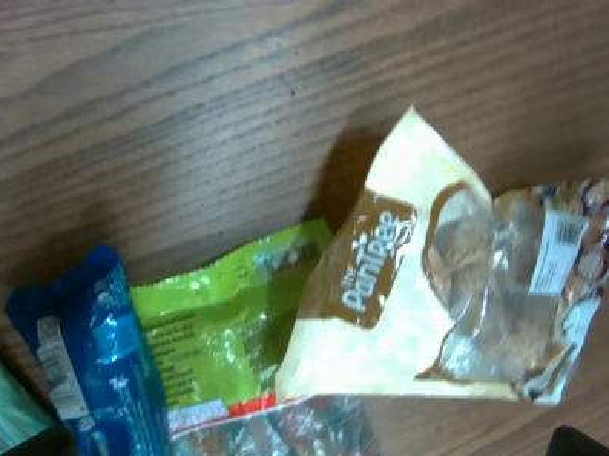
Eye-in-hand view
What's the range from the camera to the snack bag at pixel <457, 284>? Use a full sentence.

The distance between the lens and the snack bag at pixel <457, 284> is 0.277 metres.

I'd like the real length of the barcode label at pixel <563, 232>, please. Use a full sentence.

In the real world, the longest dimension of the barcode label at pixel <563, 232> is about 0.049 metres.

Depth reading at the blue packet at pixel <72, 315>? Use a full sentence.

Along the camera's viewing axis, the blue packet at pixel <72, 315> is 0.223 metres out.

